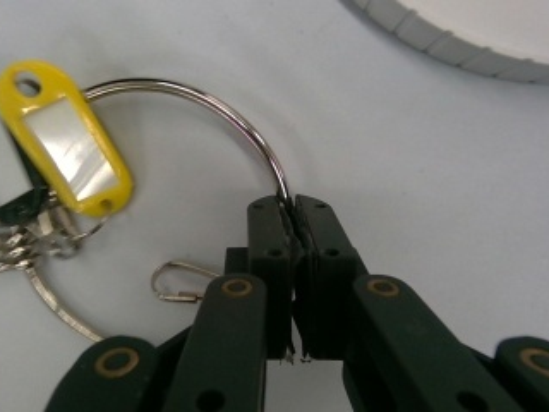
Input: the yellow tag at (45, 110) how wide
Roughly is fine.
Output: 2 centimetres
